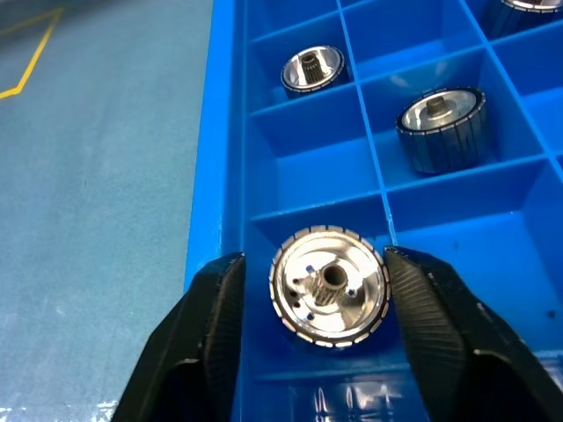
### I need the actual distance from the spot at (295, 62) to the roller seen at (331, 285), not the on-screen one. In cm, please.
11.7 cm.

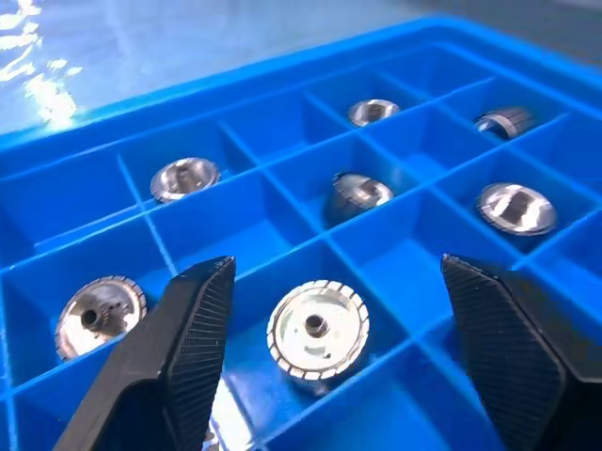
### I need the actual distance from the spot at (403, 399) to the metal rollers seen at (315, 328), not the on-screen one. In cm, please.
4.5 cm.

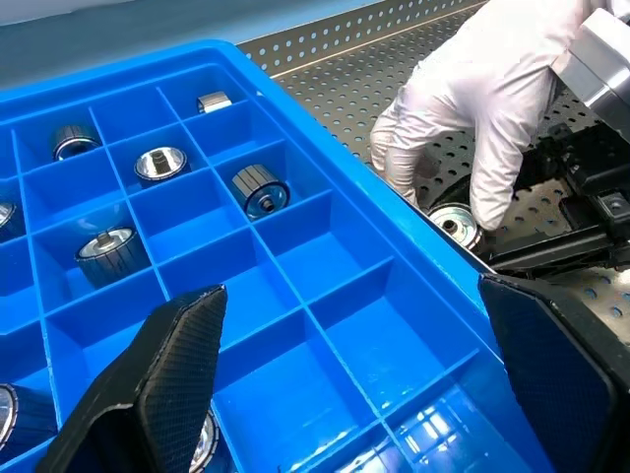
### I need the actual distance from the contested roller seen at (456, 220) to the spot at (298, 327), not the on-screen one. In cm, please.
11.9 cm.

